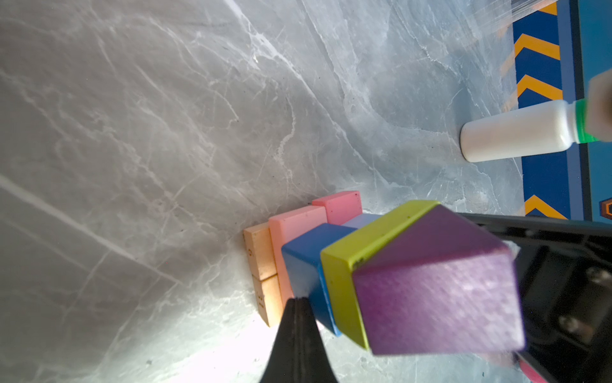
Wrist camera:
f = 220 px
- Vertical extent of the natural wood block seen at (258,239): 1.5 cm
